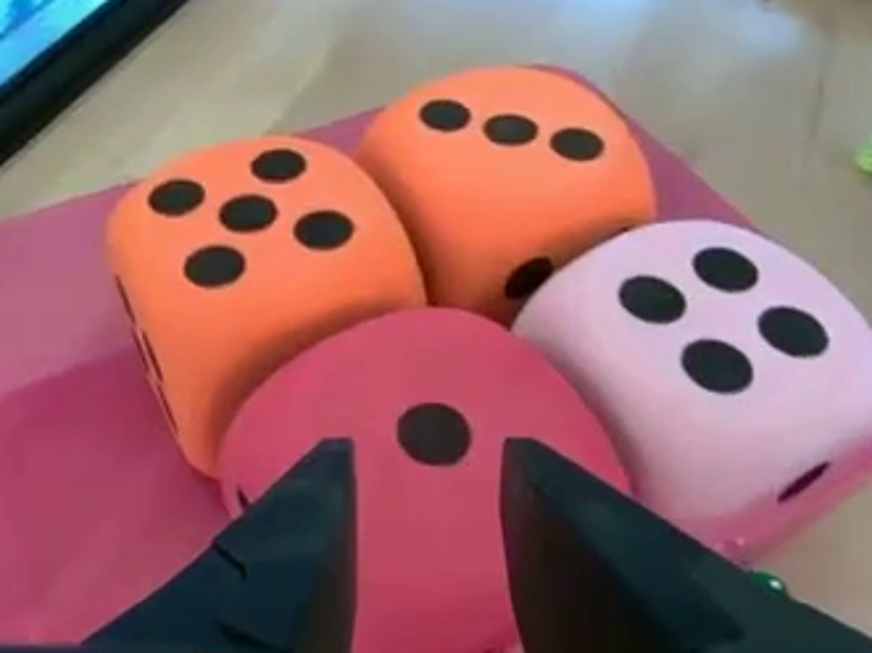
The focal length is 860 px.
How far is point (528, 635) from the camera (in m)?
0.093
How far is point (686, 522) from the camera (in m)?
0.207
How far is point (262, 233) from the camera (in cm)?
24.3
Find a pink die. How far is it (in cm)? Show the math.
Location: (720, 354)
Edges: (624, 236), (812, 490)
Span in the image = √((812 − 624)² + (490 − 236)²) = 316 px
Actual span ≈ 8.4 cm
Distance from the camera = focal length × actual span / span in the image = 860 × 8.4 / 316 = 22.9 cm
